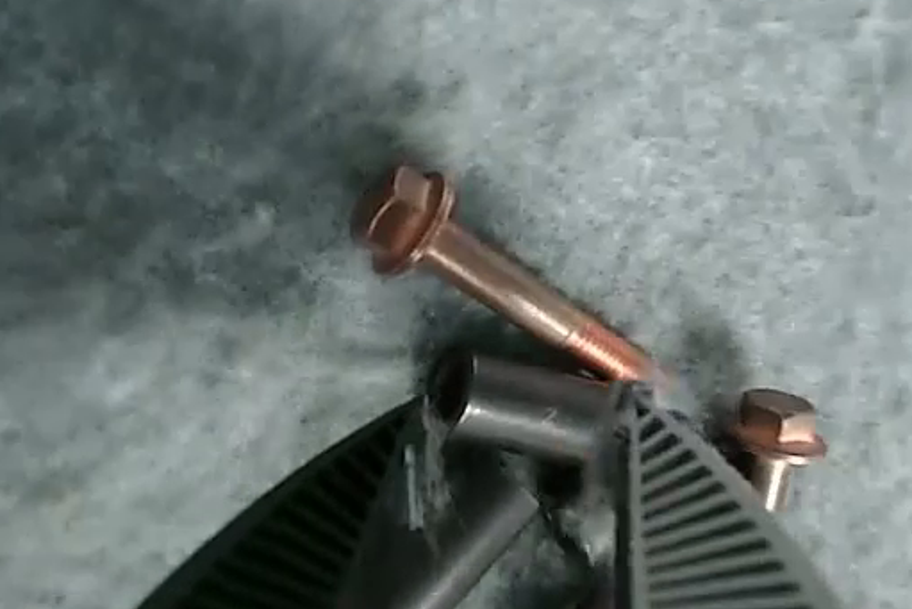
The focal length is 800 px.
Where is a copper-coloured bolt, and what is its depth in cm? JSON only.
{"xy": [775, 429], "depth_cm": 15.9}
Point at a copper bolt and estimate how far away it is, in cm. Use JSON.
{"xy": [402, 218], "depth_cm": 13.2}
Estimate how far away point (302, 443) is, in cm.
14.2
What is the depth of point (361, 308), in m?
0.144
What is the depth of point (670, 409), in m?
0.172
